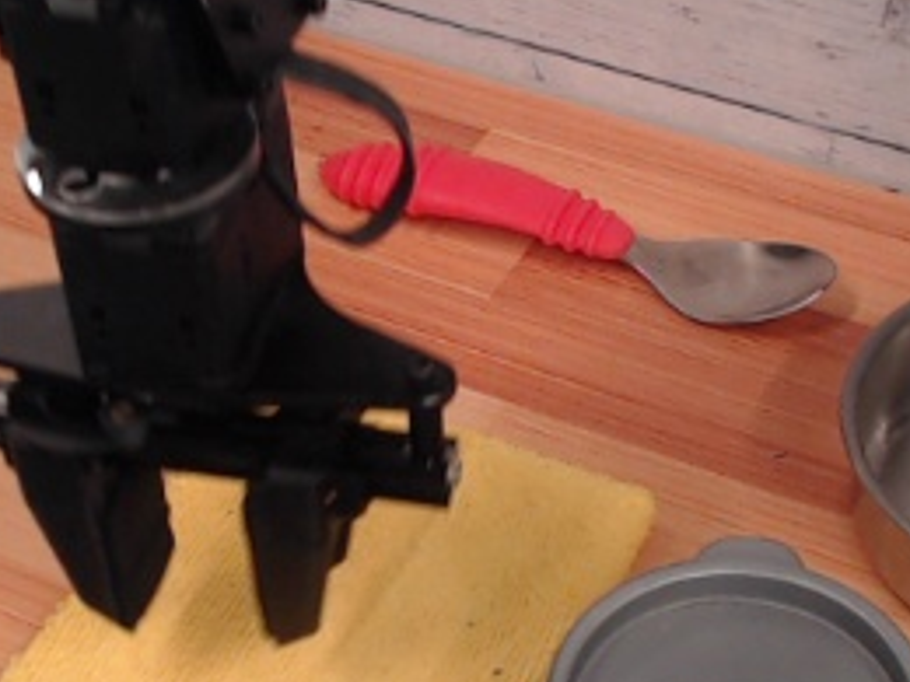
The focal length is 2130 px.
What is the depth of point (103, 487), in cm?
41.0
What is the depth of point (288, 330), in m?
0.389
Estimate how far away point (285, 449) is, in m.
0.387
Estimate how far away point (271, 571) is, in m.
0.403
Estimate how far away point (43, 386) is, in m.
0.396
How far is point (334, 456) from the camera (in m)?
0.389
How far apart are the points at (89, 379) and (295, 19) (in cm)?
7.6
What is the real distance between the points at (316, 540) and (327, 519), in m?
0.005
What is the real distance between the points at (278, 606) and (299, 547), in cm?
2.1
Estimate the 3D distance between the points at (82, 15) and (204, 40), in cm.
2.1
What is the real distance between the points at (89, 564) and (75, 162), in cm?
9.8
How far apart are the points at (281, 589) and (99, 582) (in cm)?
3.9
